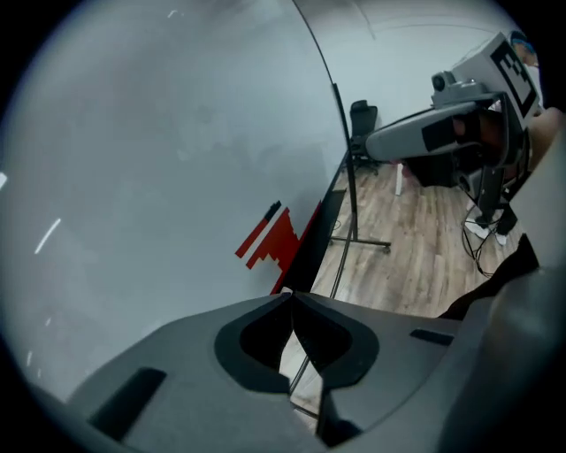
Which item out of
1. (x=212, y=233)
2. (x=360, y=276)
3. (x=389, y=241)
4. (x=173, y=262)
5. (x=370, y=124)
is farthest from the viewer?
(x=370, y=124)

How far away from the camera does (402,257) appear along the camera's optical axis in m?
0.914

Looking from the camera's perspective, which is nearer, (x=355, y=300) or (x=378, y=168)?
(x=355, y=300)

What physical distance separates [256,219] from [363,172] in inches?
96.23

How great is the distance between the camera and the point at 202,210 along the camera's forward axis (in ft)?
0.317

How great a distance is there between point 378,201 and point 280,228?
1.732m

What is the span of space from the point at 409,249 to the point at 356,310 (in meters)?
1.365

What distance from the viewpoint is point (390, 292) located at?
78.2 cm

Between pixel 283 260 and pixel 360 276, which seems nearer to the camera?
pixel 283 260

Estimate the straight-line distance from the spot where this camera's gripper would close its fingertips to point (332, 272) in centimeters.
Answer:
105.2

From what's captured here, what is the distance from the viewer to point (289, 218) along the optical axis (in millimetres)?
202

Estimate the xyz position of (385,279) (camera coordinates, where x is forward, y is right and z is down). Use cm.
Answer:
(86.3, 77.3, 41.4)

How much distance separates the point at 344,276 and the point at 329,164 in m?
0.946

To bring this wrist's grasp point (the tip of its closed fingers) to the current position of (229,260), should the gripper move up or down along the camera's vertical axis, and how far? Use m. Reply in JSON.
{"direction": "up", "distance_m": 0.020}

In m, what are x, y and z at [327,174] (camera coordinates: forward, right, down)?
(0.335, 0.111, -0.138)

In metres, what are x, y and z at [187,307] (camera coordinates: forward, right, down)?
(0.085, -0.082, 0.067)

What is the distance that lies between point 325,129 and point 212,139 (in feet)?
1.121

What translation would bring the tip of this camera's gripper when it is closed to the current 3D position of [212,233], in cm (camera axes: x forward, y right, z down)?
(-0.5, -7.1, -4.8)

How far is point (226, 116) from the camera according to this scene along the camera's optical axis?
99 millimetres

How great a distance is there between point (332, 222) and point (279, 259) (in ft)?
0.474

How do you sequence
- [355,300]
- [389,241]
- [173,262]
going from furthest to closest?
[389,241]
[355,300]
[173,262]

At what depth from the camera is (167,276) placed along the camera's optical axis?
7.5cm

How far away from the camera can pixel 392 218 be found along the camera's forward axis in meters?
1.214

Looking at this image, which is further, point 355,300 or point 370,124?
point 370,124

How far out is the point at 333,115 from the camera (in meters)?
0.381

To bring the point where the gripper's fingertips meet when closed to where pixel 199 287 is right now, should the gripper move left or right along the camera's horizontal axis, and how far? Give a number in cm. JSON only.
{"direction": "left", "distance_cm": 8.1}

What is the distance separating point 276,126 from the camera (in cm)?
15.7
